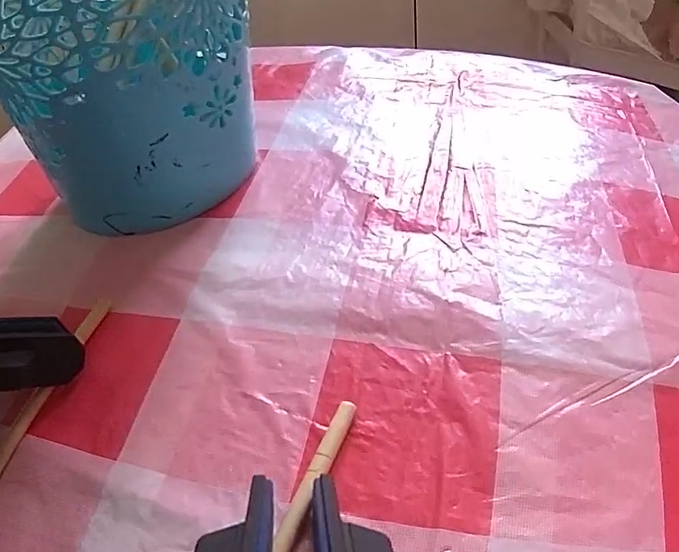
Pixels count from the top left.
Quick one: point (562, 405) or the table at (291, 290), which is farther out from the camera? It's the table at (291, 290).
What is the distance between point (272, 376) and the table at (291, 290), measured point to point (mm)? ~36 mm
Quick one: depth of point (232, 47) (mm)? Around 184 mm.
